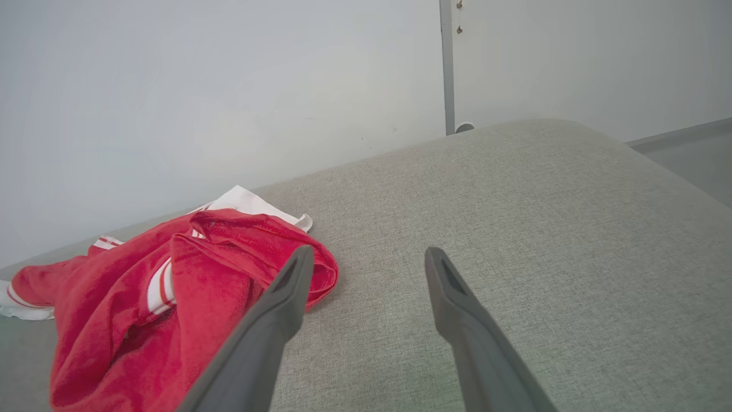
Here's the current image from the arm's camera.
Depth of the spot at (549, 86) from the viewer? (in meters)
The spot at (549, 86) sits about 0.584 meters away.
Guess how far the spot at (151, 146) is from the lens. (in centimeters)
49.4 centimeters.
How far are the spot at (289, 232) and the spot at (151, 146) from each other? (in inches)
17.9 inches or so.
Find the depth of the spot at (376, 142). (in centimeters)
Close to 54.3 centimeters.
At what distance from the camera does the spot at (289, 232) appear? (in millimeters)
Approximately 197 millimeters.
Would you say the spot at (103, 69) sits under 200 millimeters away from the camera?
no
